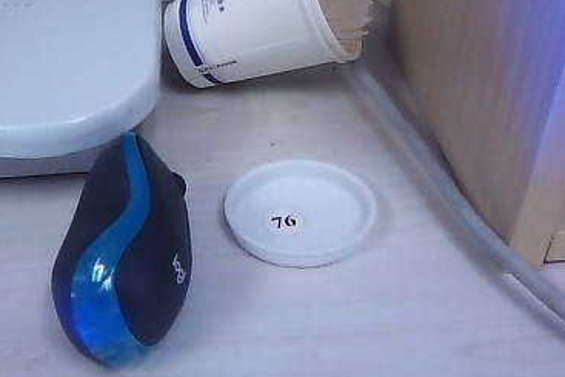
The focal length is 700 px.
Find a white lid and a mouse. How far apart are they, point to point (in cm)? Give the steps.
White lid: at (300, 213), depth ≈ 32.4 cm
Mouse: at (120, 256), depth ≈ 24.4 cm
Gap in the image plane ≈ 7.5 cm
Depth gap = 32.4 − 24.4 = 8.0 cm
Total distance = √(gap in the image plane² + depth gap²) = √(7.5² + 8.0²) = 11.0 cm
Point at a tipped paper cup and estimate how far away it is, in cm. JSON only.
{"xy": [264, 23], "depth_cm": 35.9}
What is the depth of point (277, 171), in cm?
34.8
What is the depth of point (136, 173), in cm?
27.2
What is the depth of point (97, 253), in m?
0.243
